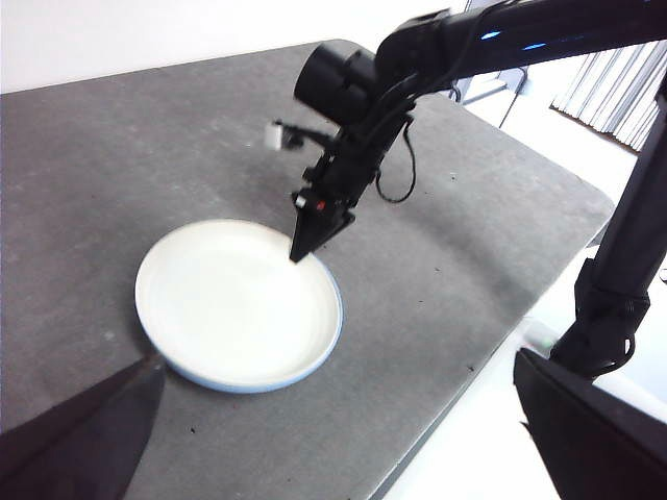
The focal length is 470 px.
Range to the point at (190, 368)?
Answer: ~45.7 centimeters
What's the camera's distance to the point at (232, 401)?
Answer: ~46.4 centimeters
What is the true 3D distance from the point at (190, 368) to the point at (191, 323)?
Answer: ~5.5 centimeters
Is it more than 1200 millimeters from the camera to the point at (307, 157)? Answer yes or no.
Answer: no
